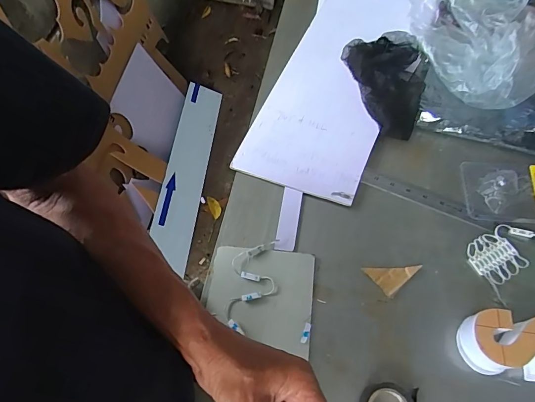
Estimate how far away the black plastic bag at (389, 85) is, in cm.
63.5
